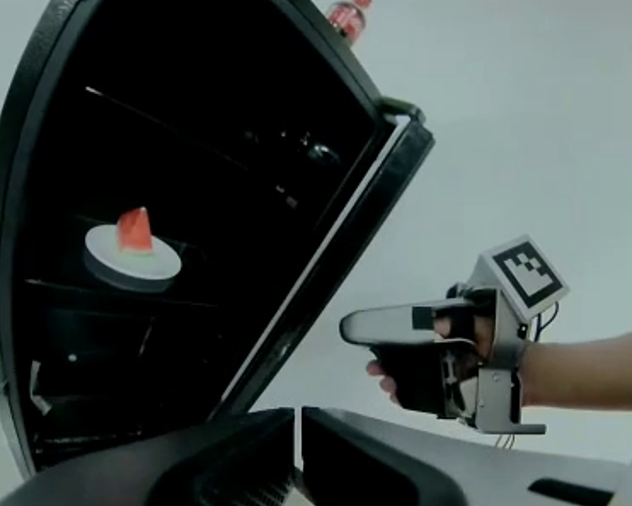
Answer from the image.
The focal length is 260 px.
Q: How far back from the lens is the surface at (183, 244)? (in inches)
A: 22.2
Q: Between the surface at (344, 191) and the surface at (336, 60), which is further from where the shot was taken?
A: surface at (344, 191)
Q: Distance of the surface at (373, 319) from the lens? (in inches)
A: 8.4
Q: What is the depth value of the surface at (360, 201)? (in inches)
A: 13.6
